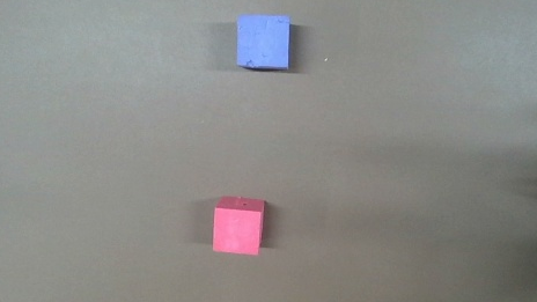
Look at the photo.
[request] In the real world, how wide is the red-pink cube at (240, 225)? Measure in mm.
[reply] Approximately 64 mm.
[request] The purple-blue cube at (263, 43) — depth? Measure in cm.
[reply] Approximately 53.1 cm.
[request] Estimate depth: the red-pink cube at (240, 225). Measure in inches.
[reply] Approximately 22.7 in.
